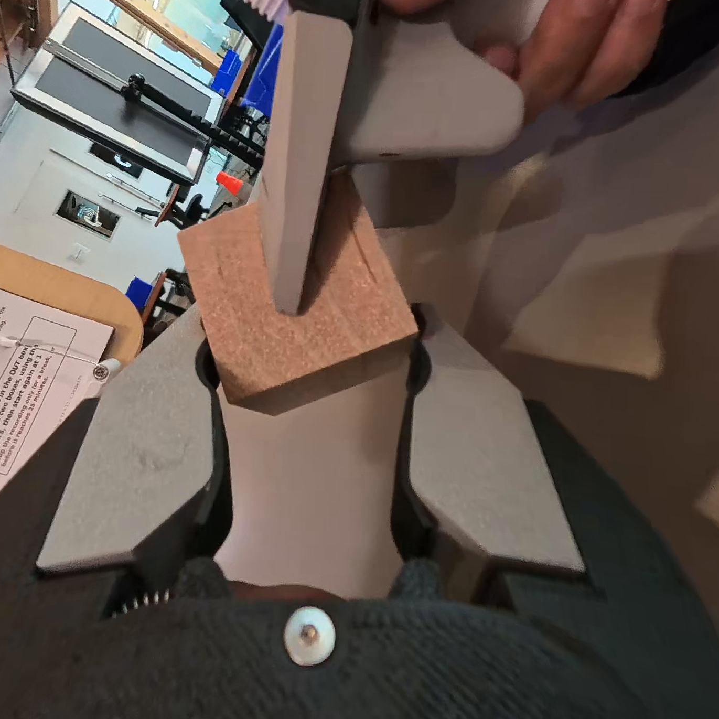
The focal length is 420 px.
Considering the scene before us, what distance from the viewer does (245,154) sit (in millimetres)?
822

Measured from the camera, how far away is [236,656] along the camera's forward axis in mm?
48

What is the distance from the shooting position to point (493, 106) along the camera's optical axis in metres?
0.104

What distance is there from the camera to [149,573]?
62 millimetres

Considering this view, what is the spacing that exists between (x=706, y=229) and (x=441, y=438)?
11.0cm

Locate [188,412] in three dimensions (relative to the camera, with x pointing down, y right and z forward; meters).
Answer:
(0.011, -0.036, 0.084)

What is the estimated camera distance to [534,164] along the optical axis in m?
0.196

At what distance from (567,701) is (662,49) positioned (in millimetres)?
170

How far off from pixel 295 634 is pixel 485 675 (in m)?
0.022

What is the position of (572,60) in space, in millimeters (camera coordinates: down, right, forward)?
(-89, 62, 129)

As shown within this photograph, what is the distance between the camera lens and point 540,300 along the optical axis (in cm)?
16.7

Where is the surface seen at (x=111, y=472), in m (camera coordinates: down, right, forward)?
(0.020, -0.044, 0.071)

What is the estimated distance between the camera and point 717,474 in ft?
0.365

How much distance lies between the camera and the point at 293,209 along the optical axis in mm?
95

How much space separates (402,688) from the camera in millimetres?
48

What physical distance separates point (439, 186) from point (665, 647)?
5.76 inches
